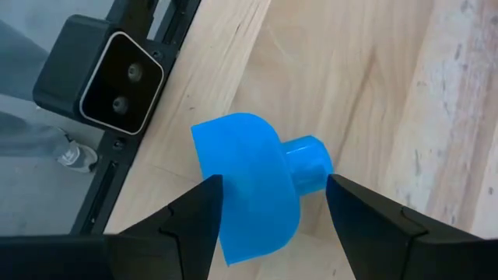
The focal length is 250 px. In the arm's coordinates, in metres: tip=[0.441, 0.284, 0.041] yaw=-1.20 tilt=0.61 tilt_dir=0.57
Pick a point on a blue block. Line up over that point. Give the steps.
Blue block: pixel (249, 183)
Spot straight below the gripper: (274, 185)
Offset right in the picture ≈ -0.010 m
Offset up in the picture ≈ 0.001 m
Picture right, in the arm's axes = (cos(yaw), sin(yaw)) = (cos(-1.20), sin(-1.20)) = (0.362, -0.932)
Picture up, in the arm's axes = (-sin(yaw), cos(yaw)) = (0.932, 0.362)
Move = offset right * picture right + offset up * picture up = -0.010 * (0.362, -0.932) + 0.001 * (0.932, 0.362) = (-0.003, 0.010) m
Target = tip + move = (0.441, 0.284) + (-0.003, 0.010) = (0.438, 0.294) m
Distance to move = sqrt((-0.003)^2 + 0.010^2) = 0.010 m
Lined up before the move (within 0.02 m)? 0.010 < 0.02, so yes
